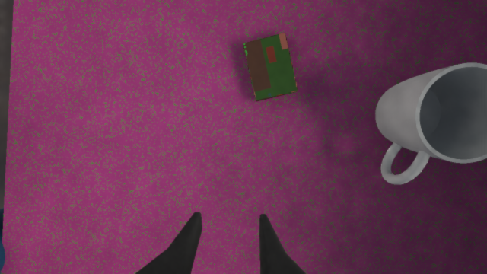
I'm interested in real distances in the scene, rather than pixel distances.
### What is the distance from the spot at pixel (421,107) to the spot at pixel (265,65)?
19.3 cm

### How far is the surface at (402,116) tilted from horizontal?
89°

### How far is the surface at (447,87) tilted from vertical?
5°

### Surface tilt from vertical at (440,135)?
7°

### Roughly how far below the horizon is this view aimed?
84°

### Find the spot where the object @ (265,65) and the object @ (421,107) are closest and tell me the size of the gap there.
9.7 cm

